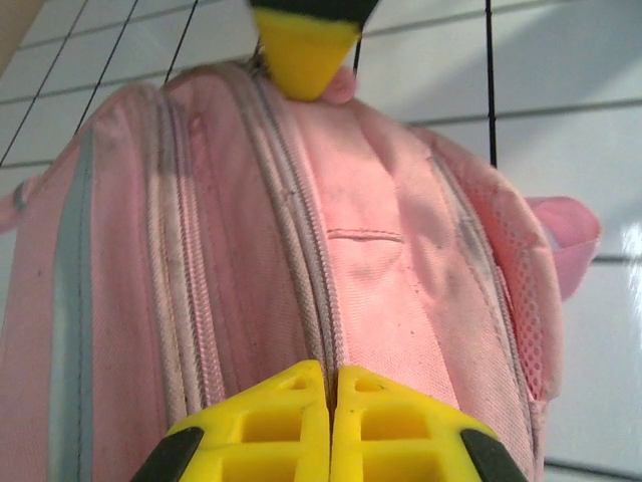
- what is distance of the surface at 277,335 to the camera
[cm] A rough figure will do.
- 11 cm
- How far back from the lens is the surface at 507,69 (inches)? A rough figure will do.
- 11 in
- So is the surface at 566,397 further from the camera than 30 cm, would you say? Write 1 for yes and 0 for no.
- 0
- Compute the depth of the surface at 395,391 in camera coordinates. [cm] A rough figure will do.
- 8 cm
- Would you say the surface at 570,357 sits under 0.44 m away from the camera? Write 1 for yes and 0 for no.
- 1
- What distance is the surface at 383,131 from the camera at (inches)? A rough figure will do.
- 6 in
